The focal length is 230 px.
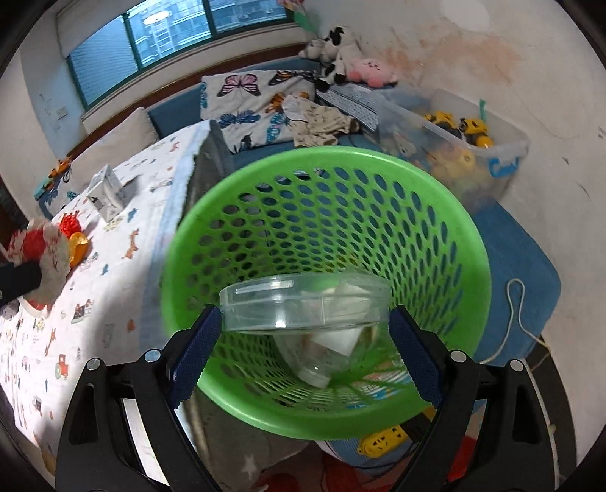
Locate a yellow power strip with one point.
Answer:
(382, 443)

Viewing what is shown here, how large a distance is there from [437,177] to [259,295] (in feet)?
1.846

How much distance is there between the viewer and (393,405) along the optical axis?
9.9cm

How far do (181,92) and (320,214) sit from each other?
1.225 metres

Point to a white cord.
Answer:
[510, 322]

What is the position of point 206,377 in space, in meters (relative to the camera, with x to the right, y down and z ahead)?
(-0.060, 0.082, 0.118)

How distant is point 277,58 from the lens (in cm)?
114.3

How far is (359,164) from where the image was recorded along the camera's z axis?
24.3 cm

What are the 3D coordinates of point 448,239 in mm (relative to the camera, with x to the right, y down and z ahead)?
(131, -4, 185)

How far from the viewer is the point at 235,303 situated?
0.308 feet

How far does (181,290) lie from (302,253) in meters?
0.210

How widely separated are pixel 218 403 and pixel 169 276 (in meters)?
0.109

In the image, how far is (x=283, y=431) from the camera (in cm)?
9.6

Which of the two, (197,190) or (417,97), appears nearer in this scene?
(197,190)

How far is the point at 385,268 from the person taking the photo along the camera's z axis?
1.045 feet

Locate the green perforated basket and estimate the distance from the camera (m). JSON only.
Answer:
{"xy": [435, 212], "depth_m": 0.199}

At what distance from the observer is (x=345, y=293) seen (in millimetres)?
85

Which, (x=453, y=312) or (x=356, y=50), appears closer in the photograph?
(x=453, y=312)

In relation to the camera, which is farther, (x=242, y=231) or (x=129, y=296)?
(x=242, y=231)

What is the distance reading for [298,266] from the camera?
0.370m

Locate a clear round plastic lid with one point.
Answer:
(303, 303)
